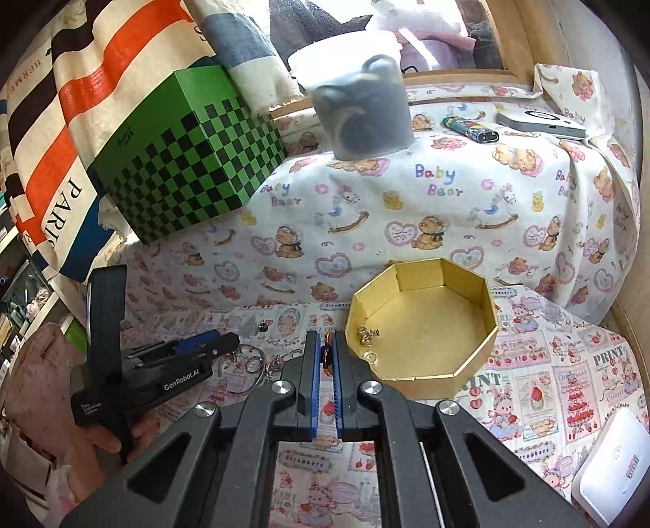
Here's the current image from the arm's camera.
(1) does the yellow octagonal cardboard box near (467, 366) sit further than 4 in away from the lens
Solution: Yes.
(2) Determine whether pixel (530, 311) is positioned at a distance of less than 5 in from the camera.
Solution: No.
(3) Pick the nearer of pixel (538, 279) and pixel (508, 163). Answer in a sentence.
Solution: The nearer one is pixel (508, 163).
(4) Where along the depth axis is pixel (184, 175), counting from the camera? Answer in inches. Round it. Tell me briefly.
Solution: Estimated at 7 in.
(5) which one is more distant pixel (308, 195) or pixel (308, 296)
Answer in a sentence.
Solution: Pixel (308, 296), it's more distant.
